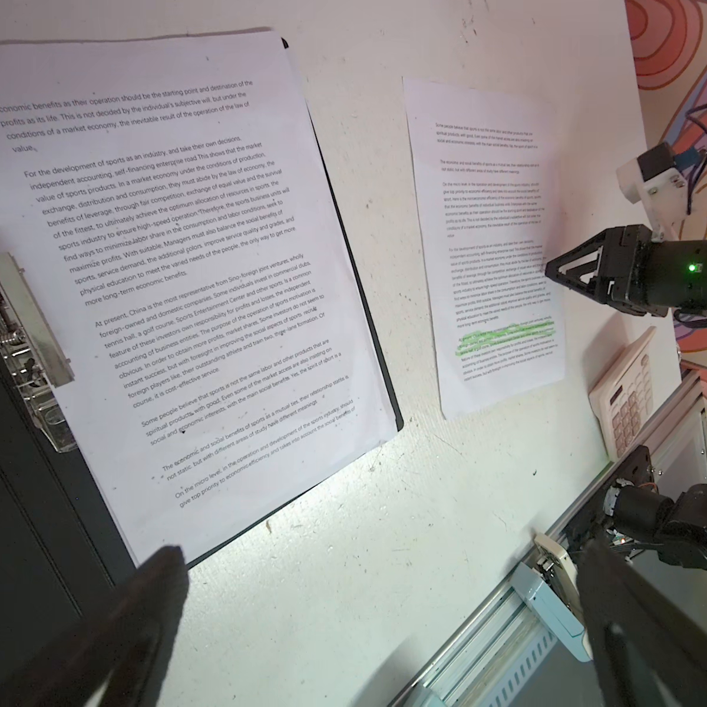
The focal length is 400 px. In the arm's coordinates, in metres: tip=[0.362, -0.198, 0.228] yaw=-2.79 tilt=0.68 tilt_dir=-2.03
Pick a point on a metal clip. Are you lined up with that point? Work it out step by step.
Metal clip: pixel (25, 342)
Spot straight below the gripper: (215, 422)
Gap right in the picture ≈ -0.101 m
Gap up in the picture ≈ 0.053 m
Picture right, in the arm's axes = (cos(yaw), sin(yaw)) = (cos(-2.79), sin(-2.79)) = (-0.939, -0.344)
Picture up, in the arm's axes = (-sin(yaw), cos(yaw)) = (0.344, -0.939)
Move = gap right · picture right + gap up · picture up = -0.101 · (-0.939, -0.344) + 0.053 · (0.344, -0.939) = (0.113, -0.015) m
Target = tip + move = (0.362, -0.198) + (0.113, -0.015) = (0.475, -0.213) m
Length of the move = √(0.113² + (-0.015)²) = 0.114 m
Lined up (within 0.02 m)? 0.114 ≥ 0.02, so no
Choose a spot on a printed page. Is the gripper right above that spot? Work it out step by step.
Printed page: pixel (126, 163)
Spot straight below the gripper: (215, 422)
Gap right in the picture ≈ -0.050 m
Gap up in the picture ≈ 0.156 m
Picture right, in the arm's axes = (cos(yaw), sin(yaw)) = (cos(-2.79), sin(-2.79)) = (-0.939, -0.344)
Picture up, in the arm's axes = (-sin(yaw), cos(yaw)) = (0.344, -0.939)
Move = gap right · picture right + gap up · picture up = -0.050 · (-0.939, -0.344) + 0.156 · (0.344, -0.939) = (0.101, -0.129) m
Target = tip + move = (0.362, -0.198) + (0.101, -0.129) = (0.463, -0.327) m
Length of the move = √(0.101² + (-0.129)²) = 0.164 m
Lined up (within 0.02 m)? 0.164 ≥ 0.02, so no
